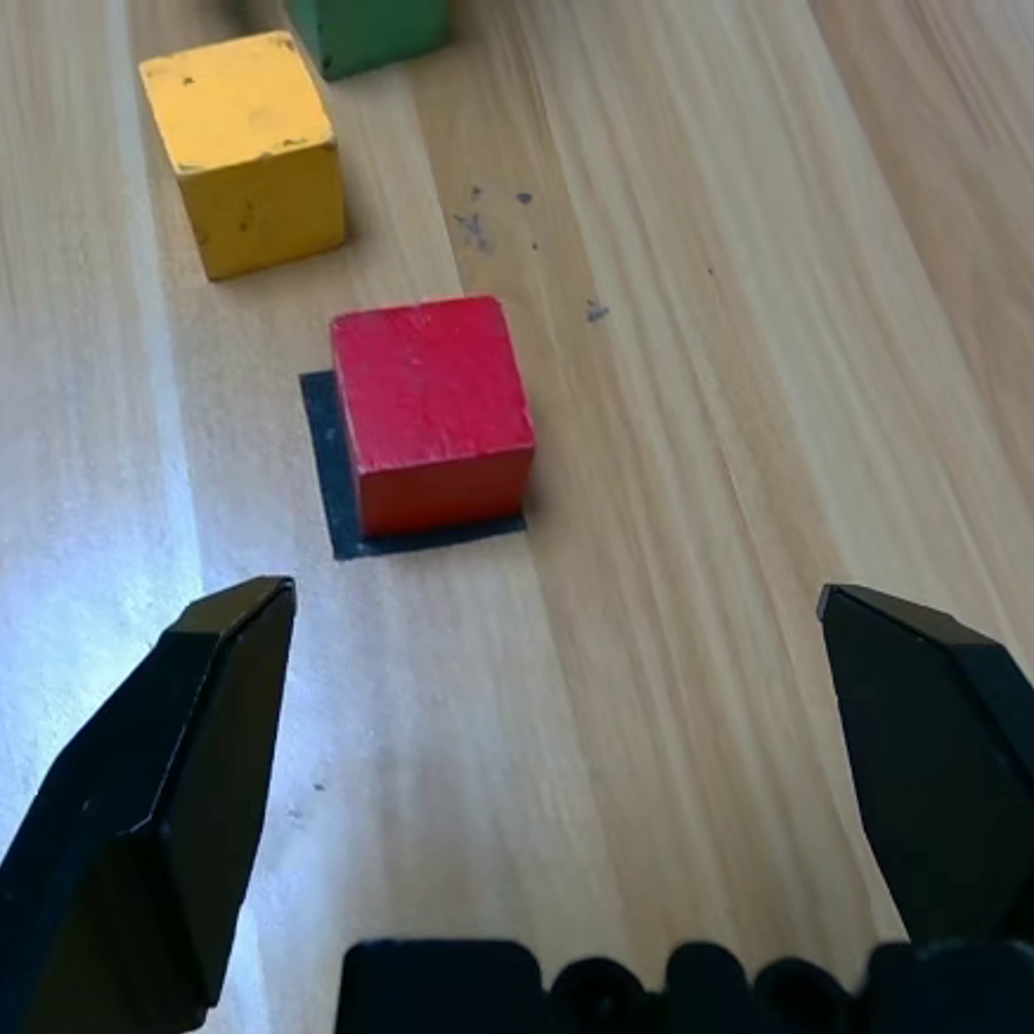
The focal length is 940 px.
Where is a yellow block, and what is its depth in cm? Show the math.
Pixel: (237, 105)
Edge pixels: (178, 175), (329, 125)
Size in the image = √((329 − 178)² + (175 − 125)²) = 159 px
Physical size ≈ 3.9 cm
Distance = focal length × physical size ÷ size in the image = 940 × 3.9 ÷ 159 = 23.1 cm
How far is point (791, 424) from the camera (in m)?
0.253
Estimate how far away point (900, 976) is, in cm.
6.1
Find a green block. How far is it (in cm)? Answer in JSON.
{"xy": [353, 36], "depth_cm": 27.3}
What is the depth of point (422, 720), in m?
0.216
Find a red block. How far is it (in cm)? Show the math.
Pixel: (431, 389)
Edge pixels: (418, 307), (454, 524)
Size in the image = √((454 − 418)² + (524 − 307)²) = 220 px
Physical size ≈ 5.2 cm
Distance = focal length × physical size ÷ size in the image = 940 × 5.2 ÷ 220 = 22.2 cm
